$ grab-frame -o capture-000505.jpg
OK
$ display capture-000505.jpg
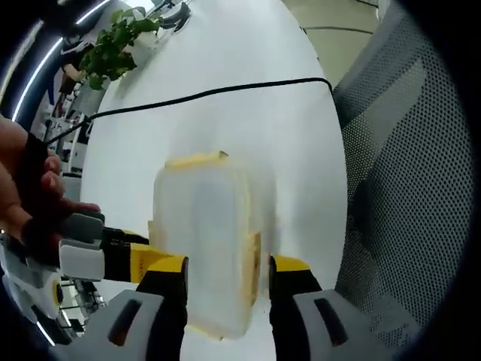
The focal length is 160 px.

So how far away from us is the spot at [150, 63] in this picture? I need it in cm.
~41.4 cm
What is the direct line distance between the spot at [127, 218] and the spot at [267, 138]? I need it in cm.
~38.6 cm
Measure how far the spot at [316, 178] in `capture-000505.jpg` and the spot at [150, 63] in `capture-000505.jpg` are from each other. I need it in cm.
~66.8 cm
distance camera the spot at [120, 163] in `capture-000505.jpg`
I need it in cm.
~39.7 cm
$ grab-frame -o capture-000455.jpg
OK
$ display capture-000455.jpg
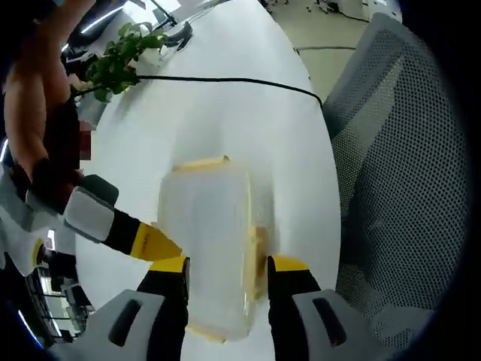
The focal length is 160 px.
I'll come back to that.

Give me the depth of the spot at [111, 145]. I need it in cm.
~54.7 cm
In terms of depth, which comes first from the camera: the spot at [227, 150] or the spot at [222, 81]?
the spot at [227, 150]
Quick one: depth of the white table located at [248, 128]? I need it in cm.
~23.3 cm
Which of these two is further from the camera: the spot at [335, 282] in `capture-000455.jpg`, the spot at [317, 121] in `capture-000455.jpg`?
the spot at [317, 121] in `capture-000455.jpg`
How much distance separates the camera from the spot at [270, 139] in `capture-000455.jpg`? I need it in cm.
~21.2 cm
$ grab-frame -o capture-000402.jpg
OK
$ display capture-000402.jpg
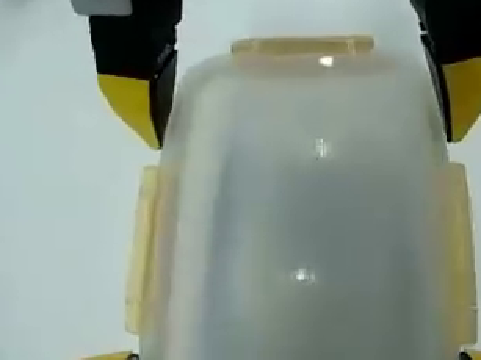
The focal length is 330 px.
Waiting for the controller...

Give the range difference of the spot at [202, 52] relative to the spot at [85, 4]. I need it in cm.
~17.5 cm
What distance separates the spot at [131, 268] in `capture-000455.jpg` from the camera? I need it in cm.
~29.4 cm
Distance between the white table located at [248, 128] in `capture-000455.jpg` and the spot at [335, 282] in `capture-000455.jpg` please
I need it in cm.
~24.2 cm
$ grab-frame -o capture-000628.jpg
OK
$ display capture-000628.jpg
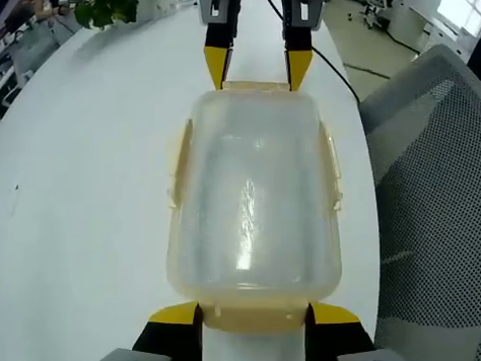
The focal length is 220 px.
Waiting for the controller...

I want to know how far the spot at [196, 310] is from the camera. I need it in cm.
~9.3 cm
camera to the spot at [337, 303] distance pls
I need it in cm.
~15.9 cm
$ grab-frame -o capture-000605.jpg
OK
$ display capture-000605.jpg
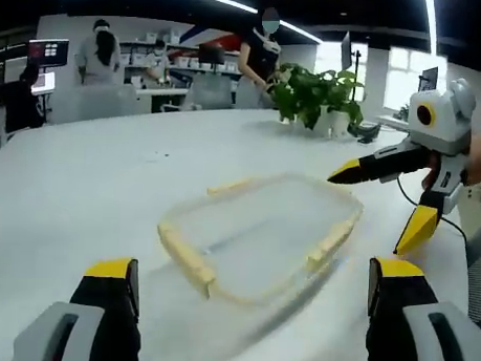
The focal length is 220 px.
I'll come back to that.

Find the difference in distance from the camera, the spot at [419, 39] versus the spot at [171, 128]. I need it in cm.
~223.1 cm
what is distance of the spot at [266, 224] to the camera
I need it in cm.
~27.5 cm
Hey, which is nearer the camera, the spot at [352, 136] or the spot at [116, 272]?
the spot at [116, 272]
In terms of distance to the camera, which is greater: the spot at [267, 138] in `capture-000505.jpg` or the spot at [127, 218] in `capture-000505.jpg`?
the spot at [127, 218] in `capture-000505.jpg`
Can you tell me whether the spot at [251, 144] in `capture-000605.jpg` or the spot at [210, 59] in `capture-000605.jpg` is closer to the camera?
the spot at [251, 144] in `capture-000605.jpg`
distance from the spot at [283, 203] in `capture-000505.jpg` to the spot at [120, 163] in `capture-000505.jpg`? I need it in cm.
~48.1 cm
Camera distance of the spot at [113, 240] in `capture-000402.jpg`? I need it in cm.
~21.3 cm
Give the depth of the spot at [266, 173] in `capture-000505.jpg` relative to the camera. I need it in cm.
~18.6 cm
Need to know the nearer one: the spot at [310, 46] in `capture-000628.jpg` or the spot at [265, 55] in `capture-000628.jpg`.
the spot at [310, 46] in `capture-000628.jpg`
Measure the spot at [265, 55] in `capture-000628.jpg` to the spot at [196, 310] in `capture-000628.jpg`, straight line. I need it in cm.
~39.2 cm
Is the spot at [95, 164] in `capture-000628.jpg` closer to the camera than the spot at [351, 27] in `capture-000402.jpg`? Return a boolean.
false
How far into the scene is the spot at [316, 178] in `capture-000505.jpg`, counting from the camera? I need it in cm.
~15.9 cm
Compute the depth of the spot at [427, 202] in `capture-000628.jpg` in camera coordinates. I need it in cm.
~17.6 cm
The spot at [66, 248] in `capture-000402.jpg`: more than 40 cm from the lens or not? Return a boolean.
false
